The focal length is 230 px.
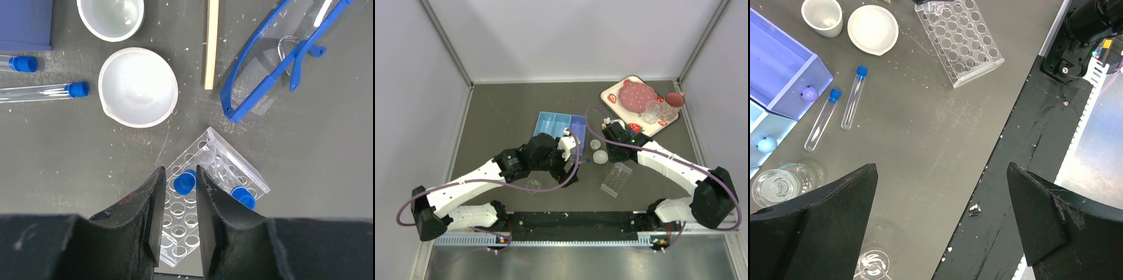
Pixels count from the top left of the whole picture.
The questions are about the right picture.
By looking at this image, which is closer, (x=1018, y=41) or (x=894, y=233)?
(x=894, y=233)

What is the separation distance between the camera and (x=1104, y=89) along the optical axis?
395mm

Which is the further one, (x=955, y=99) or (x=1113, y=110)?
(x=1113, y=110)

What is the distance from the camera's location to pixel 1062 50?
370 mm

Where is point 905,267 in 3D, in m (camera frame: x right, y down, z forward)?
(-0.049, 0.180, 0.320)

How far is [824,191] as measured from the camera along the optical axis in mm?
96

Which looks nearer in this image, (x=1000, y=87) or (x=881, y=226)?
(x=881, y=226)

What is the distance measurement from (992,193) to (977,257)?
9.8cm

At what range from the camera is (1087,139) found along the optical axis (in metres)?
0.38

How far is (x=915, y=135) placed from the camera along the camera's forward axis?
33.0 cm

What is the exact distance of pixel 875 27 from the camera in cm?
31.0

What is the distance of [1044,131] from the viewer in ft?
1.21

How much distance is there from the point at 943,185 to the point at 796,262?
271mm

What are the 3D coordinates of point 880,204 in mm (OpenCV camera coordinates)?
(-82, 89, 317)

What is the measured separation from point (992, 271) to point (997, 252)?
0.03 m

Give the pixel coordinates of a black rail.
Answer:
[1042, 173]

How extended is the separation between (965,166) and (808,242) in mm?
281

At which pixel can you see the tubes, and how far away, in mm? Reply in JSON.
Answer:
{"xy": [854, 96], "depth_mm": 315}

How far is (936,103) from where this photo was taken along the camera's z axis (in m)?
0.34

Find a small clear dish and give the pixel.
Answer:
[872, 265]
